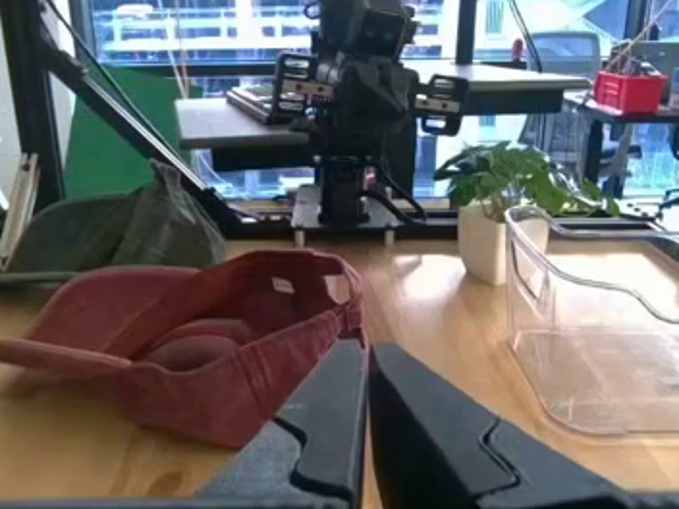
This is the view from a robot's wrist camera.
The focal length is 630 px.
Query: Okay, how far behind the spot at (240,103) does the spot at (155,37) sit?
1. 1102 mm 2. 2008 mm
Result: 2. 2008 mm
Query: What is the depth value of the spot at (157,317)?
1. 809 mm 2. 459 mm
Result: 2. 459 mm
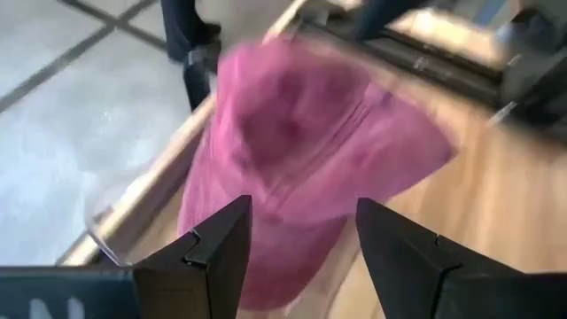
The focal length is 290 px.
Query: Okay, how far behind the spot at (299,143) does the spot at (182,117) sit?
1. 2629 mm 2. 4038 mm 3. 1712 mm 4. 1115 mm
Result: 4. 1115 mm
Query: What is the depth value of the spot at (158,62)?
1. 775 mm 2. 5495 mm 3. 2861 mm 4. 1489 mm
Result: 4. 1489 mm
